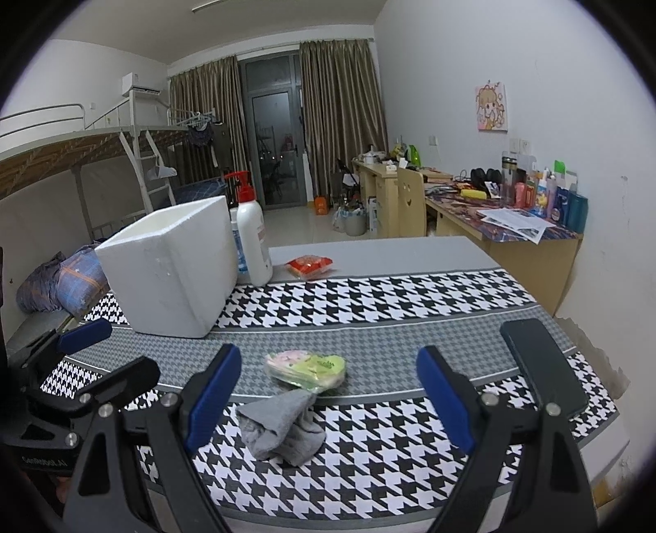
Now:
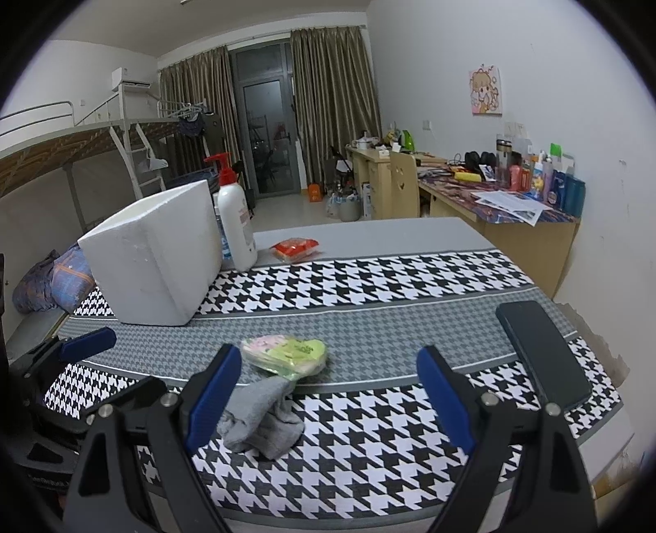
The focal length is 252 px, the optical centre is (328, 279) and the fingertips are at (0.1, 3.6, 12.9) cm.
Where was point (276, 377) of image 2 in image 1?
[299, 390]
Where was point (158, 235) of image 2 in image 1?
[181, 250]
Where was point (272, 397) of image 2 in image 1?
[298, 408]
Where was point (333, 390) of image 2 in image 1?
[352, 402]
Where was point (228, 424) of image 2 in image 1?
[255, 433]
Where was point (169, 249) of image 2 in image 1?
[191, 264]
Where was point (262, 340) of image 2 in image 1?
[285, 356]
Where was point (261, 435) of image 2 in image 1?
[286, 444]
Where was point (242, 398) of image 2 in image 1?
[267, 409]
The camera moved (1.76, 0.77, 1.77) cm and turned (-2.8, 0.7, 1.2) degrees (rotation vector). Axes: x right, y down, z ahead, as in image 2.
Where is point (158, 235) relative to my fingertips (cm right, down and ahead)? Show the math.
In image 1: (181, 250)
Lens distortion: too large to triangulate
Depth ≈ 24.1 cm
Right of the camera ≈ -19.7 cm
Down from the camera ≈ -5.0 cm
Offset = (right, down, depth) - fingertips = (-19.7, -5.0, 24.1) - (0.1, 3.6, 12.9) = (-19.8, -8.6, 11.2) cm
Between the fingers? no
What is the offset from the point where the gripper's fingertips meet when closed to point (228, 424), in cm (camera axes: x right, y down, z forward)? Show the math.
In image 1: (255, 433)
Lens distortion: too large to triangulate
Depth ≈ 15.8 cm
Right of the camera ≈ -7.6 cm
Down from the camera ≈ 11.1 cm
Offset = (right, down, depth) - fingertips = (-7.6, 11.1, 15.8) - (0.1, 3.6, 12.9) = (-7.7, 7.5, 2.9) cm
Between the fingers? no
